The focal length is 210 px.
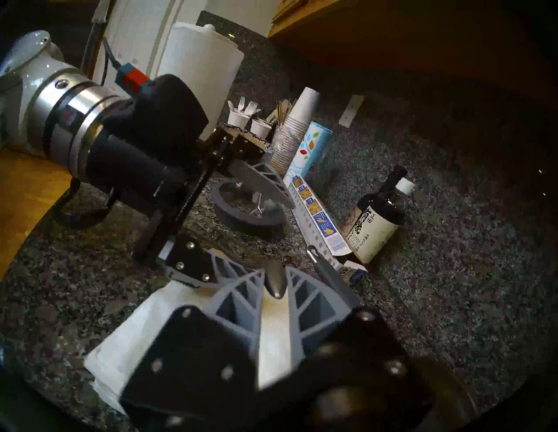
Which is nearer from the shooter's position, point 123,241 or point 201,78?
point 123,241

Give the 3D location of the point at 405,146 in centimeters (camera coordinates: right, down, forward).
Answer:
(31.2, -16.3, 47.6)

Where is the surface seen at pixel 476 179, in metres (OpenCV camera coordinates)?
(0.359, -0.063, 0.321)

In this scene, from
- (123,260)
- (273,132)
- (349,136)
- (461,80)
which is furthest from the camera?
(273,132)

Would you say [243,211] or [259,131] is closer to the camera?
[243,211]

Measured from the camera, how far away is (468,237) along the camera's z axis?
0.32 metres

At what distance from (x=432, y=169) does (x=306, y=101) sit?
432mm

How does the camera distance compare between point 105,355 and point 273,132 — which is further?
point 273,132

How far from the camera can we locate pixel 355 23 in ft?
1.31

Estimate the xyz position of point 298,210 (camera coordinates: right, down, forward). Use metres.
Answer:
(0.054, -0.011, 0.508)

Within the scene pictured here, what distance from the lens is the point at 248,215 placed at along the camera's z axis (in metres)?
0.40

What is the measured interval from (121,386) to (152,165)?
149mm

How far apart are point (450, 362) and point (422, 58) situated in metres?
0.61

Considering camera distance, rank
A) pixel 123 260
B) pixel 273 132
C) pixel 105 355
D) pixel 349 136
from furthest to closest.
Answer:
pixel 273 132, pixel 349 136, pixel 123 260, pixel 105 355

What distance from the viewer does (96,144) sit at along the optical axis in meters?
0.12

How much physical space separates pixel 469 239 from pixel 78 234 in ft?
1.94

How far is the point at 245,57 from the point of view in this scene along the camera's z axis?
886mm

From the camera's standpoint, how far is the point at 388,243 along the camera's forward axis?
46.9cm

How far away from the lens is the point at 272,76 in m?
0.96

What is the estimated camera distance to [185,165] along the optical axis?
14.7cm

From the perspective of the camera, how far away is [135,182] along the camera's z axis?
137mm

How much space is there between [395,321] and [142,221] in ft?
1.49

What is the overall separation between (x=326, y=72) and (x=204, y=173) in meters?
0.97
